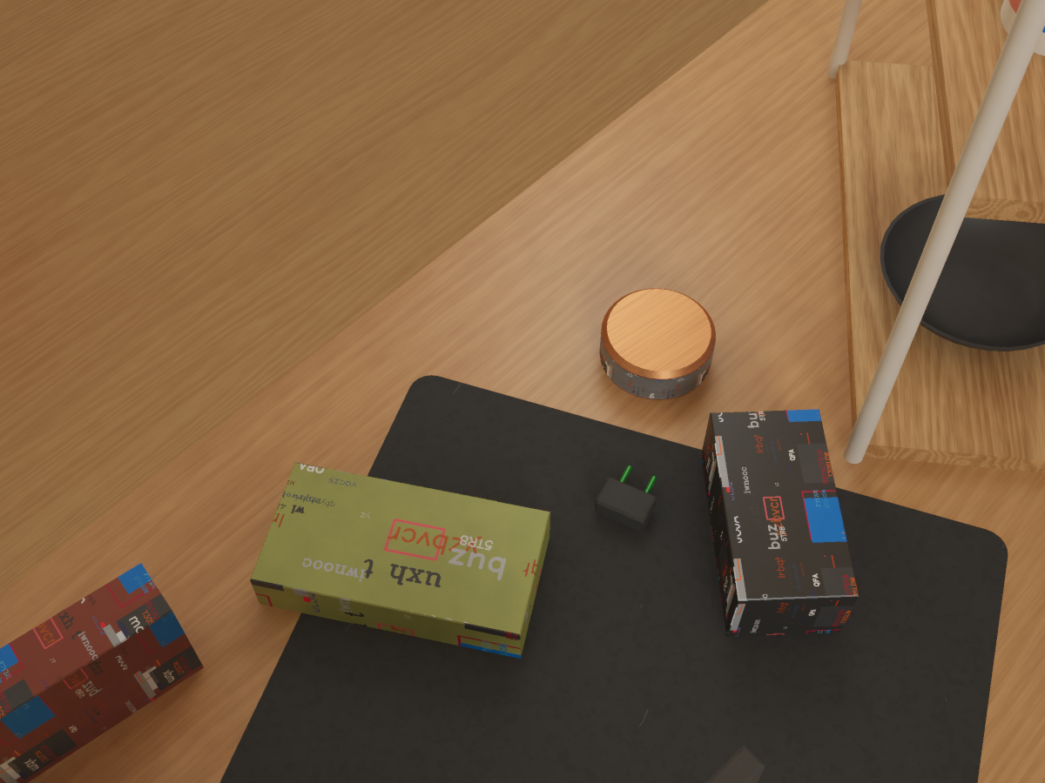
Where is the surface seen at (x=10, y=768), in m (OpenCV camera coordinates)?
(-0.305, 0.225, 0.741)

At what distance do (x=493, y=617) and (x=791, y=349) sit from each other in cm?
33.0

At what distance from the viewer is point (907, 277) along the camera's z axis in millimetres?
961

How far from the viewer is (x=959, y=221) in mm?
685

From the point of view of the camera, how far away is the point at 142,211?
2.314m

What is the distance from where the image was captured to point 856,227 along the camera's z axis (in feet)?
3.287

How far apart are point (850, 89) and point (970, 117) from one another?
39.9 cm

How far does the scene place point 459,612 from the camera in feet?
2.585

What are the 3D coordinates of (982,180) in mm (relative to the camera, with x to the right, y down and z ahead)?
(253, -116, 684)

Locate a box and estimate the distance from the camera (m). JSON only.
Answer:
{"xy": [776, 524], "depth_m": 0.802}

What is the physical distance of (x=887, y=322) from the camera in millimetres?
947

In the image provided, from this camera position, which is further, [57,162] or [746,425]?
[57,162]

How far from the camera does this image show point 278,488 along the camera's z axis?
884mm

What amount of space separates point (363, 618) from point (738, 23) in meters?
2.100

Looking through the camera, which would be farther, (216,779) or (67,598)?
(67,598)

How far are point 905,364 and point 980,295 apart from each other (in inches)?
3.66

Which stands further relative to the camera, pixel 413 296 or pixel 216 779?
pixel 413 296

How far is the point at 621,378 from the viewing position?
0.917m
